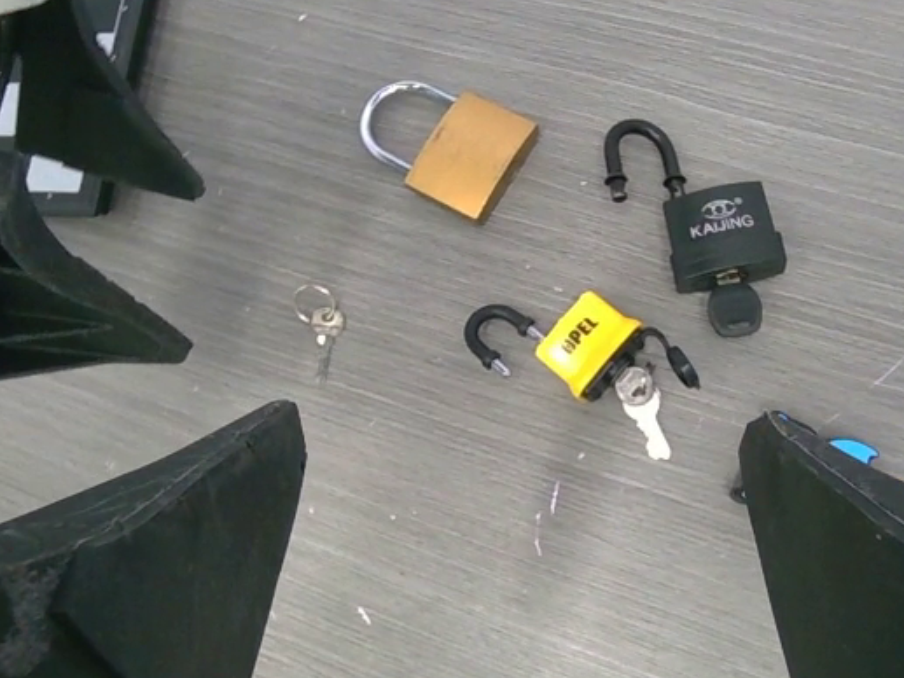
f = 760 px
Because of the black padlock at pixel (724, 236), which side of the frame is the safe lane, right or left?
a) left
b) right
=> a
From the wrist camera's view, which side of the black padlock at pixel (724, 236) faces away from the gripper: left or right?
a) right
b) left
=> a
